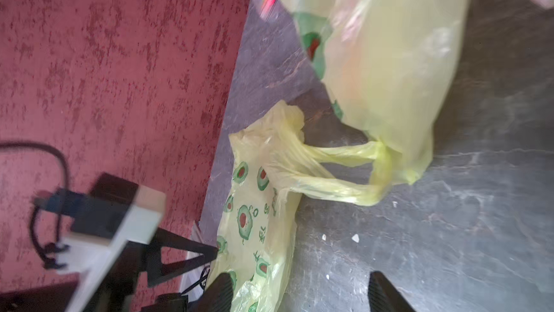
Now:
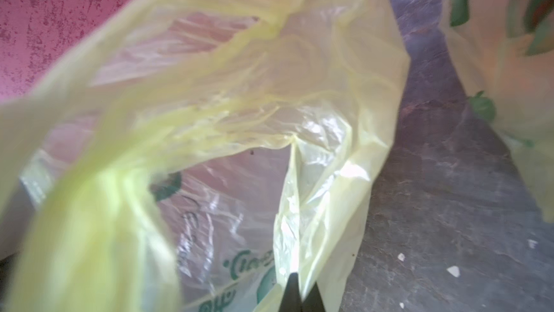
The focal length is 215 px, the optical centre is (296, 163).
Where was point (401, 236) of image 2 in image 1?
[322, 220]
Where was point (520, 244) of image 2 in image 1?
[389, 206]
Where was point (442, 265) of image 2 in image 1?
[349, 235]
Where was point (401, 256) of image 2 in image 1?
[323, 236]
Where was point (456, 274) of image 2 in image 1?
[357, 240]
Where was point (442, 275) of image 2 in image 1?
[349, 244]
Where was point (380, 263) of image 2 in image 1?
[311, 246]
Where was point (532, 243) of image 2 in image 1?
[394, 203]
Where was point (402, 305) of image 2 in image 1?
[327, 277]
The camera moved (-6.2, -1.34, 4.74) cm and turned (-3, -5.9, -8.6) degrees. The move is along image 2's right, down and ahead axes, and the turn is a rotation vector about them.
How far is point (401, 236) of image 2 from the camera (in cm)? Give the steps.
Match in image 1: (322, 220)
Lens distortion: small
Without the rotation = (322, 220) rotated by (3, 5.9, 8.6) degrees = (336, 214)
Parallax in x = 336 - 401 = -65 px
Pixels from centre = 336 - 296 = 40 px
Depth = (focal length * move right - pixels from centre * move ahead) / parallax = (215 * (-6.2) - 40 * 4.74) / (-65) = (-1333 - 189.6) / (-65) = -1522.6 / (-65) = 23.4 cm
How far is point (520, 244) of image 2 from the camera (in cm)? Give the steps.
Match in image 1: (389, 206)
Lens distortion: small
Without the rotation = (389, 206) rotated by (3, 5.9, 8.6) degrees = (408, 212)
Parallax in x = 408 - 520 = -112 px
Pixels from centre = 408 - 296 = 112 px
Depth = (focal length * move right - pixels from centre * move ahead) / parallax = (215 * (-6.2) - 112 * 4.74) / (-112) = (-1333 - 530.88) / (-112) = -1863.88 / (-112) = 16.6 cm
